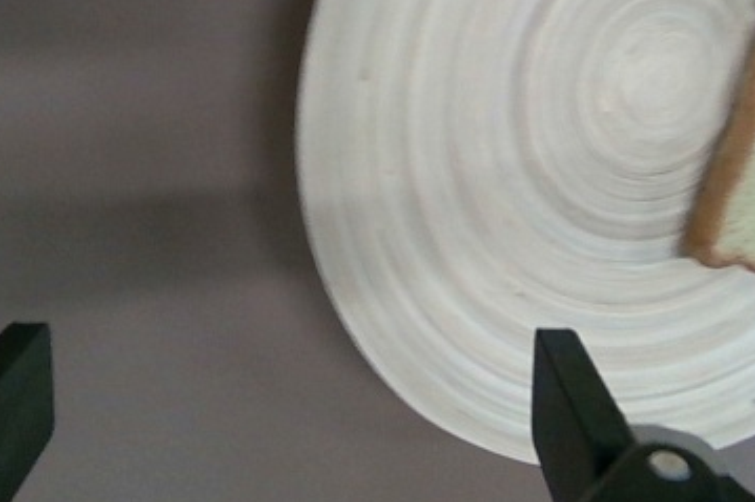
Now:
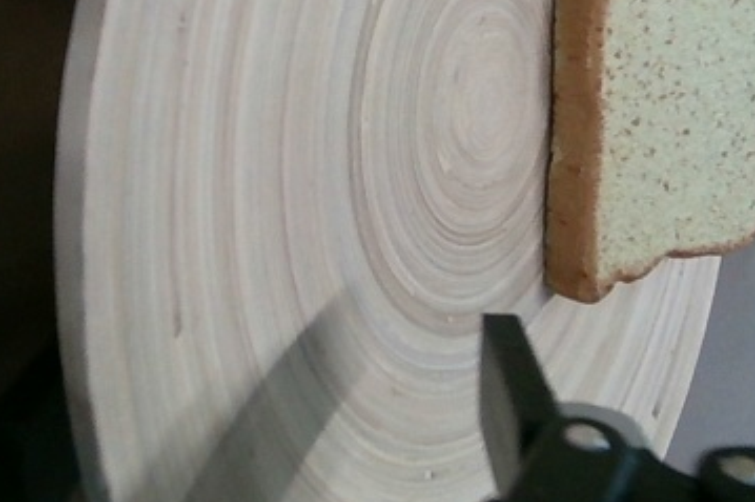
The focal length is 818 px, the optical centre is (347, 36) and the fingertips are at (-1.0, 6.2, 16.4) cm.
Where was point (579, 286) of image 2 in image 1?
[698, 248]
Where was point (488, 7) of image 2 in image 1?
[680, 14]
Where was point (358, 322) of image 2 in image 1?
[504, 190]
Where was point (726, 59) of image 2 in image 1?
out of view
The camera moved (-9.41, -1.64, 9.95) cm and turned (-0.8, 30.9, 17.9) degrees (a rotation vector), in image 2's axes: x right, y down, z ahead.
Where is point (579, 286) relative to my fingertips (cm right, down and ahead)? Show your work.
In image 1: (698, 248)
Lens distortion: small
With the camera's turn undone = (698, 248) rotated by (0.8, -30.9, -17.9) degrees = (285, 176)
Shift in x = 285 - 579 = -294 px
Pixels from centre = 285 - 347 = -62 px
Depth = (focal length * move right - pixels from centre * move ahead) / shift = (818 * (-9.41) - (-62) * 9.95) / (-294) = (-7697.38 - (-616.9)) / (-294) = -7080.48 / (-294) = 24.1 cm
Right of the camera = (x - centre x) * depth / focal length = (579 - 347) * 24.1 / 818 = 6.8 cm
Down from the camera = (y - centre y) * depth / focal length = (286 - 36) * 24.1 / 818 = 7.4 cm
From the fingertips = (right, down, depth) - fingertips = (6.8, 7.4, 24.1) - (-1.0, 6.2, 16.4) = (7.8, 1.2, 7.7) cm
Between the fingers? no
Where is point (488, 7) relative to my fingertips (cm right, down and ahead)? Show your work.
In image 1: (680, 14)
Lens distortion: small
With the camera's turn undone = (680, 14) rotated by (0.8, -30.9, -17.9) degrees = (205, -24)
Shift in x = 205 - 488 = -283 px
Pixels from centre = 205 - 347 = -142 px
Depth = (focal length * move right - pixels from centre * move ahead) / shift = (818 * (-9.41) - (-142) * 9.95) / (-283) = (-7697.38 - (-1412.9)) / (-283) = -6284.48 / (-283) = 22.2 cm
Right of the camera = (x - centre x) * depth / focal length = (488 - 347) * 22.2 / 818 = 3.8 cm
Down from the camera = (y - centre y) * depth / focal length = (7 - 36) * 22.2 / 818 = -0.8 cm
From the fingertips = (right, down, depth) - fingertips = (3.8, -0.8, 22.2) - (-1.0, 6.2, 16.4) = (4.8, -7.0, 5.8) cm
Between the fingers? no
